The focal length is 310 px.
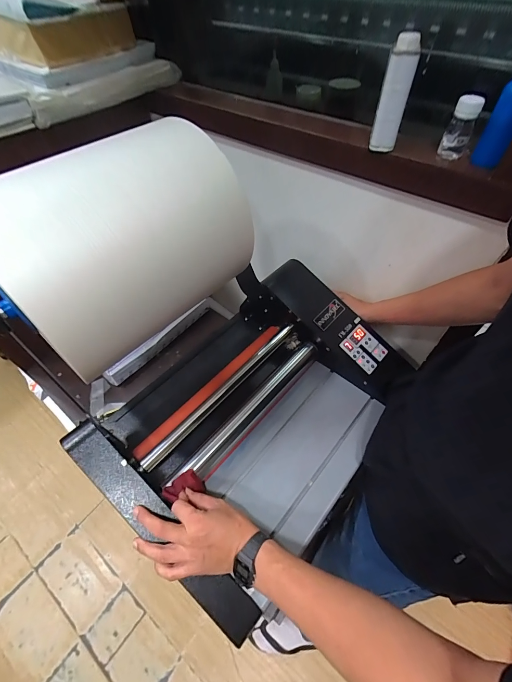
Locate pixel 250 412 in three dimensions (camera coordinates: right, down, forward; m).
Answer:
(-0.011, 0.131, 0.574)

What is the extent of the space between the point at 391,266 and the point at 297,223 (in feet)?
0.73

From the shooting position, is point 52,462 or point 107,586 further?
point 52,462

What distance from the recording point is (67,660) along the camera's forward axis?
1020 millimetres

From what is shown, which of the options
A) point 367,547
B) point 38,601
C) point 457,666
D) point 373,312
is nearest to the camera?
point 457,666

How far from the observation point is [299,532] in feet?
1.61

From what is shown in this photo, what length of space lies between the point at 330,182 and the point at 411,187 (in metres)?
0.14

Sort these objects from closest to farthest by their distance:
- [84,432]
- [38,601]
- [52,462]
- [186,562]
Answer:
1. [186,562]
2. [84,432]
3. [38,601]
4. [52,462]

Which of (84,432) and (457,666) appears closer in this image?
(457,666)

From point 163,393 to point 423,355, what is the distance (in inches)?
23.42

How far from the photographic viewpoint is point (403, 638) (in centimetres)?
27.4

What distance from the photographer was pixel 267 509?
1.684 feet

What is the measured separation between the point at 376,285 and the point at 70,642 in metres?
1.48

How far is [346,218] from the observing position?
0.62 metres

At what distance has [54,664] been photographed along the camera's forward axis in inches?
39.94

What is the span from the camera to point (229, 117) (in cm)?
60.3

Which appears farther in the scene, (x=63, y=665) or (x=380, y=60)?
(x=63, y=665)

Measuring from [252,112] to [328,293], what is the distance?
376mm

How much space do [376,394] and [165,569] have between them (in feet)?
1.50

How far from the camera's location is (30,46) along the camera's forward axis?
571 mm

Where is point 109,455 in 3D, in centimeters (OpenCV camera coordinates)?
(-21.4, 16.6, 45.5)

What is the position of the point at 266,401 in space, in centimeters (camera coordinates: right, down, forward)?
(2.0, 11.5, 59.2)

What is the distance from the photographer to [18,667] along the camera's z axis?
1.02 m
